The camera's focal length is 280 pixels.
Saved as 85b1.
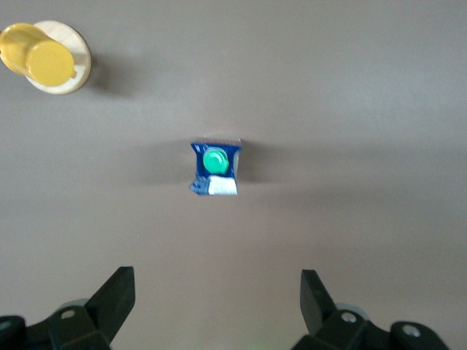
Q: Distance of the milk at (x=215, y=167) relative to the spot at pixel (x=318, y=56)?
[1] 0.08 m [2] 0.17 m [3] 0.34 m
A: [3] 0.34 m
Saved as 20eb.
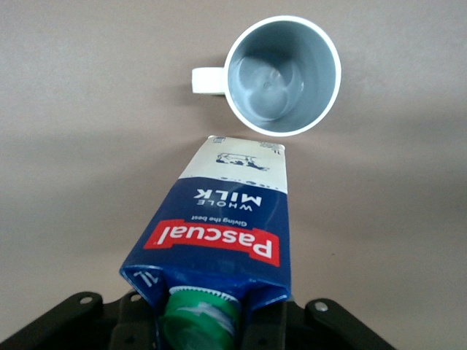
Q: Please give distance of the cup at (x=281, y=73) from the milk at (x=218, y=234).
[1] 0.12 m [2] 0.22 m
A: [2] 0.22 m
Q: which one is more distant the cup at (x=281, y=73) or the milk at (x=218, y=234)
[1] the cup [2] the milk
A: [1] the cup
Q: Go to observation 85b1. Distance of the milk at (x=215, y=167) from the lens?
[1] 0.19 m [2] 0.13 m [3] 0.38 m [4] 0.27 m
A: [3] 0.38 m
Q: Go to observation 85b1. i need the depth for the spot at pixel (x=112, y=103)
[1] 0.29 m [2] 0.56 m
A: [2] 0.56 m
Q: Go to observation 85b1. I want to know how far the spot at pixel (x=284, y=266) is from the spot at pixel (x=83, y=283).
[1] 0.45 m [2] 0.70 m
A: [1] 0.45 m
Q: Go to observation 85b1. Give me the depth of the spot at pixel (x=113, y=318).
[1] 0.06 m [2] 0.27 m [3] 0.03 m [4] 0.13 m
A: [4] 0.13 m
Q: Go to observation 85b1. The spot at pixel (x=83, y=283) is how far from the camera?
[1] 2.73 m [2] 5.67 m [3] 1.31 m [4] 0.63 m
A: [4] 0.63 m
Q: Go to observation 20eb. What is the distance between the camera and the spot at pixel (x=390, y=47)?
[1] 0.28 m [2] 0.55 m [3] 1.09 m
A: [1] 0.28 m
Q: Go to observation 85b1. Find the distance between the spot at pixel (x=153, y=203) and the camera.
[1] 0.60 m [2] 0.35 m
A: [1] 0.60 m
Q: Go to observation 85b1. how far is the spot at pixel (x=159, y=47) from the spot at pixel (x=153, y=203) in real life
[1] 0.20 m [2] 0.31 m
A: [2] 0.31 m
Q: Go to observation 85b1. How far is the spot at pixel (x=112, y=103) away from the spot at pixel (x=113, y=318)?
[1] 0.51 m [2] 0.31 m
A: [1] 0.51 m
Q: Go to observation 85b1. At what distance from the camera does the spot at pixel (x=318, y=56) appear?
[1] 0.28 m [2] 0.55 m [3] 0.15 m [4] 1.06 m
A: [2] 0.55 m
